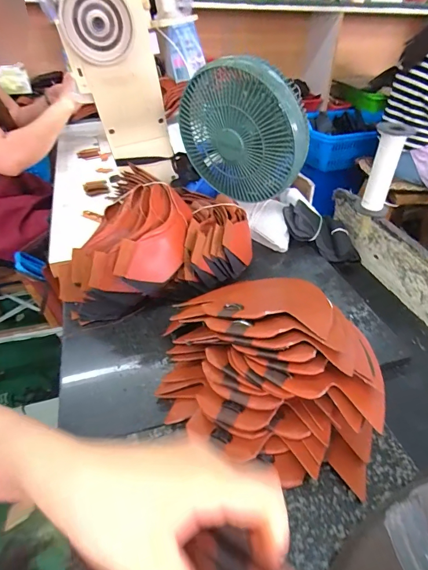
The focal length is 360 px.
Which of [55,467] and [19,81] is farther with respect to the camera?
[19,81]

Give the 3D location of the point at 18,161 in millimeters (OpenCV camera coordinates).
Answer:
(-502, -316, 958)

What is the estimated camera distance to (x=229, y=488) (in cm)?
18.1

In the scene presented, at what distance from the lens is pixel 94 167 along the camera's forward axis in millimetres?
1052

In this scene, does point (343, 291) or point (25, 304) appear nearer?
point (343, 291)

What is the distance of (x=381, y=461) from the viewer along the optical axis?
365 millimetres

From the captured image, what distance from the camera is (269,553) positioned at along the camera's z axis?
0.571 ft

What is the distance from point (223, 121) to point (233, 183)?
0.109 meters

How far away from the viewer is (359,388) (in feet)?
1.143

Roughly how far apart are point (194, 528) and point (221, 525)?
0.014 m

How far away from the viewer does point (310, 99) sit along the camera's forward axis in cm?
205.2

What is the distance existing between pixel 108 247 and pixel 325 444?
1.240 feet

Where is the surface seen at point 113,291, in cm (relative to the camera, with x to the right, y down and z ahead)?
(-13.8, 1.0, 50.3)

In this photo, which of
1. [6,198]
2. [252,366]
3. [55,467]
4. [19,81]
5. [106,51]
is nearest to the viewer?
[55,467]

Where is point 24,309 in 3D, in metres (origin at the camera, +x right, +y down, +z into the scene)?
(-0.767, 0.104, 1.499)

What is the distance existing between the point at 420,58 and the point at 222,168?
136.0 centimetres

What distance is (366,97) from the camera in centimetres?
224.3

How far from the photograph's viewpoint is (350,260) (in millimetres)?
685

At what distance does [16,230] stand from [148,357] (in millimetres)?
777

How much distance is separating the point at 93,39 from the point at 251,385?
2.095ft

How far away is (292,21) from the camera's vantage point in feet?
6.708

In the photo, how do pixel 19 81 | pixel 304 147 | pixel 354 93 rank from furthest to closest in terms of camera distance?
pixel 354 93 → pixel 19 81 → pixel 304 147

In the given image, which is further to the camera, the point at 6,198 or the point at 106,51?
the point at 6,198
